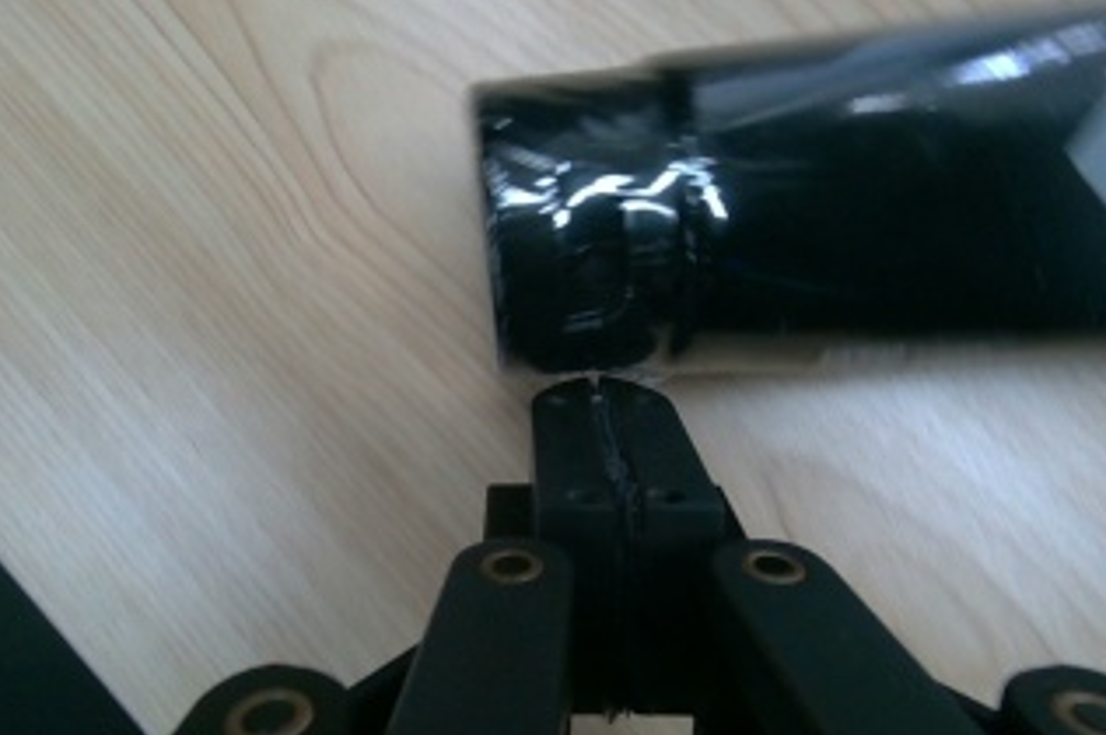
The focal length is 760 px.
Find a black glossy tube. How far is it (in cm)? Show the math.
Position in the image: (971, 180)
Edge pixels: (872, 40), (903, 336)
Size in pixels = √((903 - 872)² + (336 - 40)²) = 298 px
Real size ≈ 3.8 cm
Depth = focal length × real size / size in pixels = 760 × 3.8 / 298 = 9.7 cm
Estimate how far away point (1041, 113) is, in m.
0.093
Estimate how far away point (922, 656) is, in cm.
11.5
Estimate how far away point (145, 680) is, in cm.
12.6
